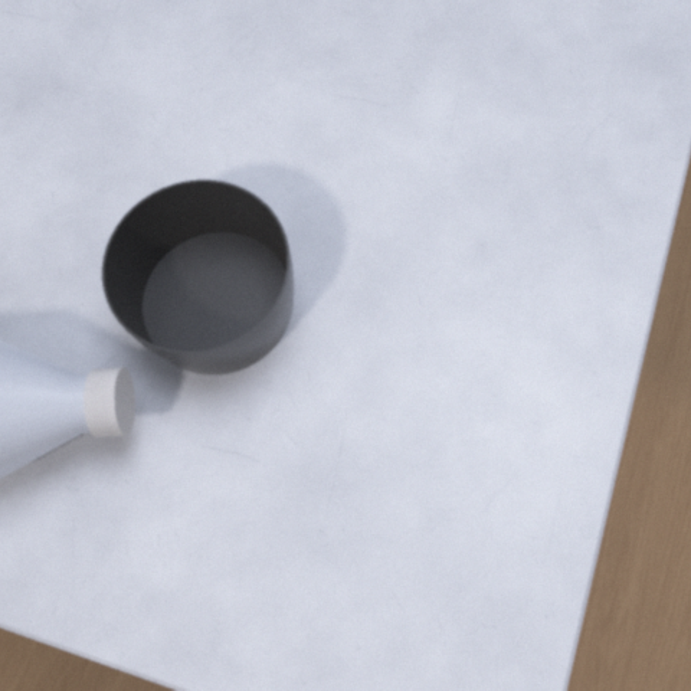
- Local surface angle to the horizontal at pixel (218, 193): 87°
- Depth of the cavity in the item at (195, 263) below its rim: 45 mm
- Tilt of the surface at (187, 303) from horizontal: 0°
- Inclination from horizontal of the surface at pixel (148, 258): 82°
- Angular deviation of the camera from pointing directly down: 19°
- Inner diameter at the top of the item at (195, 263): 82 mm
